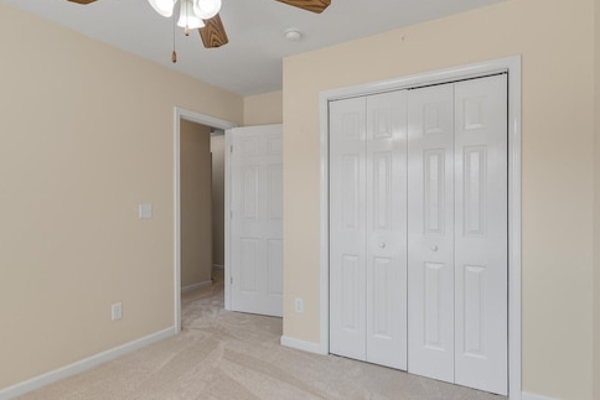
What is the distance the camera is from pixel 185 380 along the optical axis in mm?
2448

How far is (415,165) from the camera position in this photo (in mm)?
2517

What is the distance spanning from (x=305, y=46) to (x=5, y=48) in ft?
6.54

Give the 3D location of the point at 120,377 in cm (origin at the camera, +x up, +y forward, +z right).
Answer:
(-126, 253, -126)

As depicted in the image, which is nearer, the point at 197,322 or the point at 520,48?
the point at 520,48

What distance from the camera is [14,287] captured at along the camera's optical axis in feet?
7.64

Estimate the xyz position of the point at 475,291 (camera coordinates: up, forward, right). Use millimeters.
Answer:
(-603, 2292, 1153)

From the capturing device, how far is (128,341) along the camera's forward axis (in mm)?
2993

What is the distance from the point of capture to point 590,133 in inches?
76.9

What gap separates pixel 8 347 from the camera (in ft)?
7.50

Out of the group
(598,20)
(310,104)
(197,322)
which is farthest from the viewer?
(197,322)

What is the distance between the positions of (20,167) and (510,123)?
10.2 feet

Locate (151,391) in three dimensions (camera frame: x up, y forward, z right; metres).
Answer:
(-1.25, 2.31, -0.96)

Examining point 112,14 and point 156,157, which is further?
point 156,157

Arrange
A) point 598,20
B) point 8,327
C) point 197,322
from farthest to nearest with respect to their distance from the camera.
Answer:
1. point 197,322
2. point 8,327
3. point 598,20

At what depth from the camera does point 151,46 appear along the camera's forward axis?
291 centimetres

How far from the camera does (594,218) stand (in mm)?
1911

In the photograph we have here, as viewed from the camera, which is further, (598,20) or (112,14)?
(112,14)

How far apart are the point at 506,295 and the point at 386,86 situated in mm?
1647

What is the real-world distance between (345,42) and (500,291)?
211 cm

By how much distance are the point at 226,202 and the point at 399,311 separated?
7.92ft

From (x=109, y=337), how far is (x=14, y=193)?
1.29 meters

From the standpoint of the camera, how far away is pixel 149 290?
3185mm
